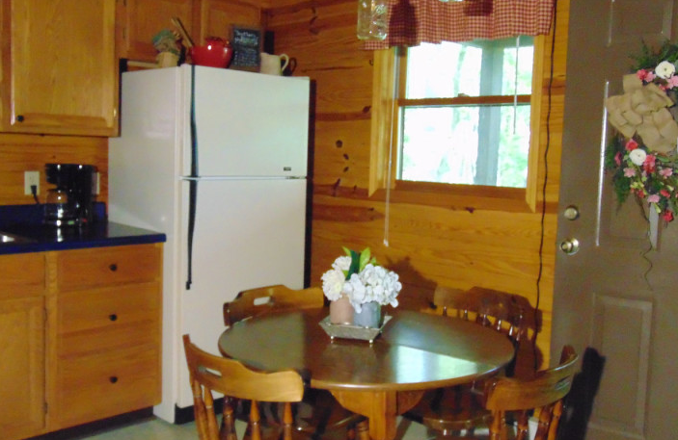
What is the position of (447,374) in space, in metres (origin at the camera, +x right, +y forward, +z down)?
(0.28, 1.85, 0.40)

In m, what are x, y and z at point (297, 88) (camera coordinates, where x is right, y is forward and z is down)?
(-0.20, 3.54, -0.65)

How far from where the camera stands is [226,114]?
10.7 feet

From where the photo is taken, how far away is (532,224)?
9.79 ft

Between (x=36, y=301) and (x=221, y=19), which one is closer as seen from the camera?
(x=36, y=301)

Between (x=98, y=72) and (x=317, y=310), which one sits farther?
(x=98, y=72)

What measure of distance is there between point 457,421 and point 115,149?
85.3 inches

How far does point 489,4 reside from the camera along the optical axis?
9.86 ft

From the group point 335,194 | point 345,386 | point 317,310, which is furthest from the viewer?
point 335,194

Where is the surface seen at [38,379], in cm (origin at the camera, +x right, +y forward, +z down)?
(-122, 293, 65)

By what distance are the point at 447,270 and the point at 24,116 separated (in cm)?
199

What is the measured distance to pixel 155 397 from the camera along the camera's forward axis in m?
3.30

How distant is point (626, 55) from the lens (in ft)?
8.62

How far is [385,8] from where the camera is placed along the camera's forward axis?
2.29 m

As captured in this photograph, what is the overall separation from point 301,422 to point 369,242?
4.85 ft

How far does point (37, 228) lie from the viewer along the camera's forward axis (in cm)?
329

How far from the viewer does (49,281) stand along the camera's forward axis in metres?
2.91

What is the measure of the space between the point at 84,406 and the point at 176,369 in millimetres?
406

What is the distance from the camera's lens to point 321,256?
394 centimetres

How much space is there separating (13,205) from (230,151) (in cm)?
103

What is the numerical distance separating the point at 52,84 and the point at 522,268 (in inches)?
86.6

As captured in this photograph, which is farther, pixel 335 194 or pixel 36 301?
pixel 335 194

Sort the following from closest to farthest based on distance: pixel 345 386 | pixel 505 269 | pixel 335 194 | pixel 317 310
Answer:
pixel 345 386 → pixel 317 310 → pixel 505 269 → pixel 335 194
